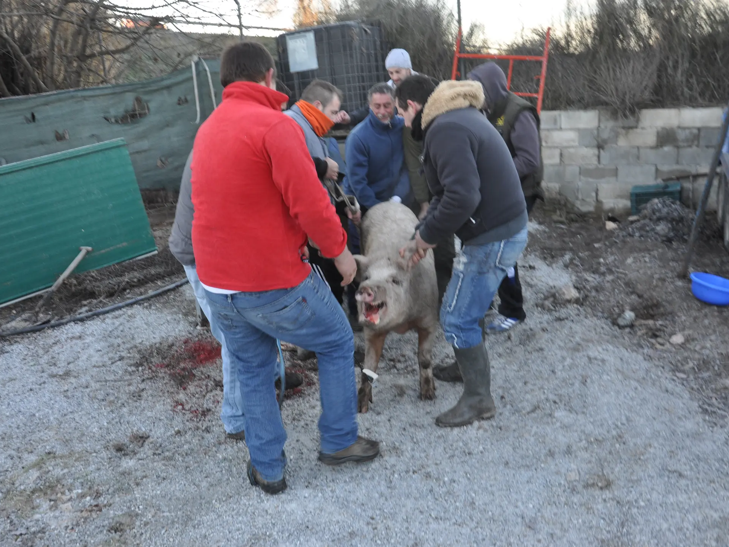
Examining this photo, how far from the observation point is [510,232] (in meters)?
3.54

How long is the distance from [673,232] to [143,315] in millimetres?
6159

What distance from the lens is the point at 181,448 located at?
12.8 ft

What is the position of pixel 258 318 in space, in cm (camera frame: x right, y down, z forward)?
(-53, 23, 292)

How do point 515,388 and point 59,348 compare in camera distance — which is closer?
point 515,388

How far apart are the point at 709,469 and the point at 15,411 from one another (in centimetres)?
470

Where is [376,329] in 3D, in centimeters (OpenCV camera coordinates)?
(8, 36, 381)

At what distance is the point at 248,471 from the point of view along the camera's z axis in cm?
344

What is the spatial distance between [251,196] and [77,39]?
8846mm

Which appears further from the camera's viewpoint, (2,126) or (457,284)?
(2,126)

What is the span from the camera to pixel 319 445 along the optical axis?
382 cm

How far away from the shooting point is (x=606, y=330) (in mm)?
5149

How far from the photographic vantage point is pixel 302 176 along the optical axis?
2699 millimetres

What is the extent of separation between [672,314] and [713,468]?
2262 mm

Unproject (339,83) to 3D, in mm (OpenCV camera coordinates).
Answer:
(-424, -3192, 9831)

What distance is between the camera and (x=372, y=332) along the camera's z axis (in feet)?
13.2

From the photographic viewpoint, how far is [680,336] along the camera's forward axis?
492cm

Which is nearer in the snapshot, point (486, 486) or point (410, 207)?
point (486, 486)

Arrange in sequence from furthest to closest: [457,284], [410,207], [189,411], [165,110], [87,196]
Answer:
[165,110], [87,196], [410,207], [189,411], [457,284]

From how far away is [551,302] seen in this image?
575cm

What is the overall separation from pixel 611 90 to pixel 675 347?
4.71m

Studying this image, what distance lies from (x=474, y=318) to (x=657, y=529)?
1.45 metres

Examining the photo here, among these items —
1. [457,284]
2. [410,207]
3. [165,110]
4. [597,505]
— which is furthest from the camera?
[165,110]
